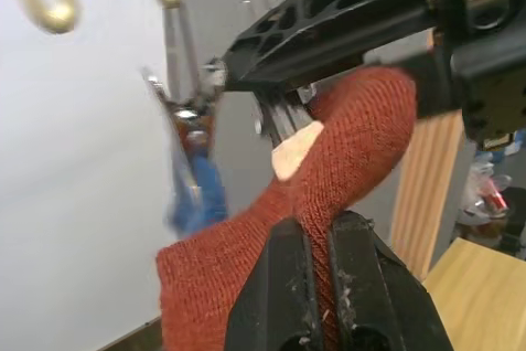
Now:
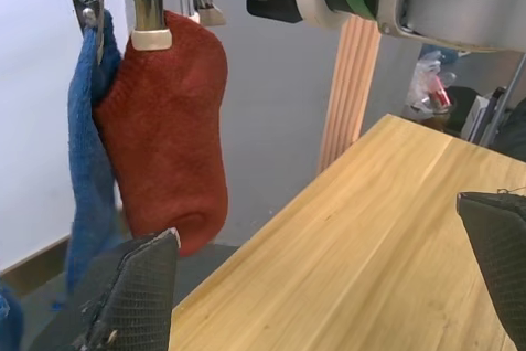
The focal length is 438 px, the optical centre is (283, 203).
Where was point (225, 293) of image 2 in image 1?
out of view
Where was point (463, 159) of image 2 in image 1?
out of view
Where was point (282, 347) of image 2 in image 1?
out of view
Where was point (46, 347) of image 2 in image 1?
on the gripper
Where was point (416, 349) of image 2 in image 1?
out of view
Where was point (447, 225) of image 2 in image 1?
out of view
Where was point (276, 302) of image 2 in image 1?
out of view
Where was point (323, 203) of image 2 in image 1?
out of view
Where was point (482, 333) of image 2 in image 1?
out of view
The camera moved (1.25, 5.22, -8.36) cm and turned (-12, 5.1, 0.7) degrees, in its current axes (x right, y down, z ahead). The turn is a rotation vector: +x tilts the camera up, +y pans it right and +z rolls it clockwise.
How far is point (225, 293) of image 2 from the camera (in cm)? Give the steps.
Match in image 1: out of view, so can't triangulate
Estimated depth: about 32.2 cm
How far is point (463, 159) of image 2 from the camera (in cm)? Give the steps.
Match in image 1: out of view, so can't triangulate
Estimated depth: about 51.0 cm
